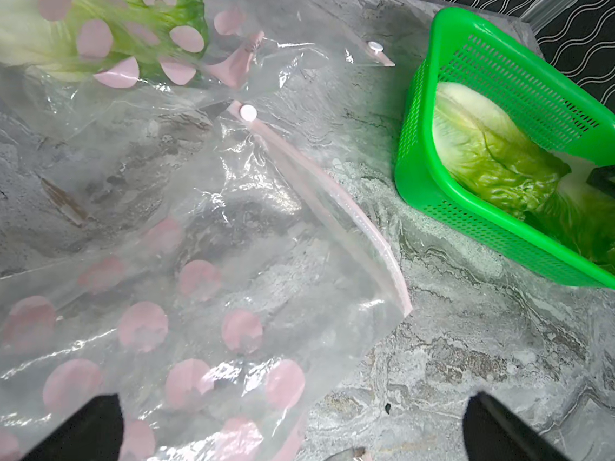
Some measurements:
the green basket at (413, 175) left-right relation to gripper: right
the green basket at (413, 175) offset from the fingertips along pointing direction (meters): 0.31
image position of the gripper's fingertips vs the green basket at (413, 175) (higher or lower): lower
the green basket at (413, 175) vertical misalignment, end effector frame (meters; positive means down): 0.06
